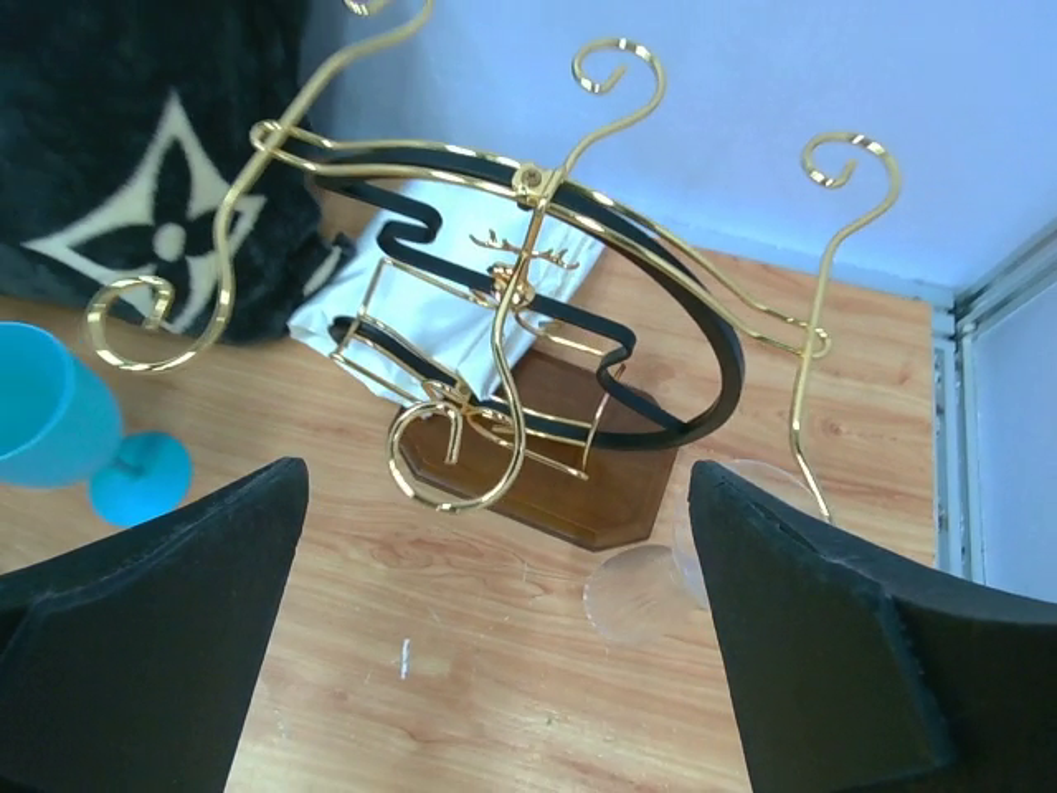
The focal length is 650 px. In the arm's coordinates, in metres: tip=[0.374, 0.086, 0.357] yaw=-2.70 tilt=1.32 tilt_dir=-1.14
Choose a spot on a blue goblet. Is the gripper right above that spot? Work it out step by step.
Blue goblet: pixel (63, 436)
Going straight down, the gripper lands at: (484, 630)
Error right in the picture ~ -0.230 m
Error up in the picture ~ 0.081 m
Picture right, in the arm's axes = (cos(yaw), sin(yaw)) = (cos(-2.70), sin(-2.70)) = (-0.904, -0.427)
Picture up, in the arm's axes = (-sin(yaw), cos(yaw)) = (0.427, -0.904)
Move = error right * picture right + error up * picture up = -0.230 * (-0.904, -0.427) + 0.081 * (0.427, -0.904) = (0.243, 0.025) m
New position = tip + move = (0.374, 0.086) + (0.243, 0.025) = (0.617, 0.111) m
Length of the move = sqrt(0.243**2 + 0.025**2) = 0.244 m
Lined up (within 0.02 m)? 0.244 >= 0.02, so no
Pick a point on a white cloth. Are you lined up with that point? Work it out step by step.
White cloth: pixel (450, 329)
Going straight down, the gripper lands at: (484, 630)
Error right in the picture ~ -0.033 m
Error up in the picture ~ 0.217 m
Picture right, in the arm's axes = (cos(yaw), sin(yaw)) = (cos(-2.70), sin(-2.70)) = (-0.904, -0.427)
Picture up, in the arm's axes = (-sin(yaw), cos(yaw)) = (0.427, -0.904)
Move = error right * picture right + error up * picture up = -0.033 * (-0.904, -0.427) + 0.217 * (0.427, -0.904) = (0.122, -0.182) m
New position = tip + move = (0.374, 0.086) + (0.122, -0.182) = (0.496, -0.096) m
Length of the move = sqrt(0.122**2 + (-0.182)**2) = 0.219 m
Lined up (within 0.02 m)? 0.219 >= 0.02, so no
